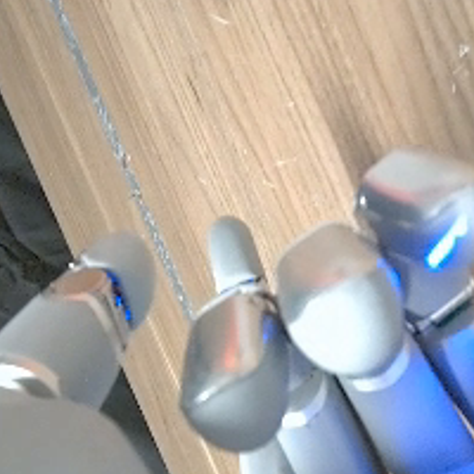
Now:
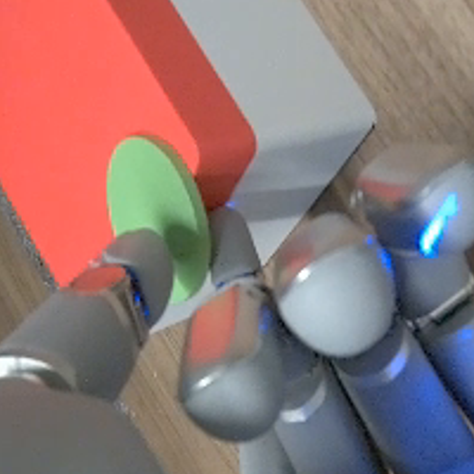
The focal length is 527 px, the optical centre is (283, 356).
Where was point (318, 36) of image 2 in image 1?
out of view
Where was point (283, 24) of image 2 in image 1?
out of view
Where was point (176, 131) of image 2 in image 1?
out of view
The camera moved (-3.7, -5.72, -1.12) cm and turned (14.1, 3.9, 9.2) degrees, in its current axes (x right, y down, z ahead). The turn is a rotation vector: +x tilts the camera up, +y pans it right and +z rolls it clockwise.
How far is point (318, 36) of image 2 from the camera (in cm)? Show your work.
Same point in image 1: out of view, so can't triangulate
Depth by eye ≈ 18.6 cm
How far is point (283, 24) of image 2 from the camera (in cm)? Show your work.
Same point in image 1: out of view, so can't triangulate
Depth by eye ≈ 17.8 cm
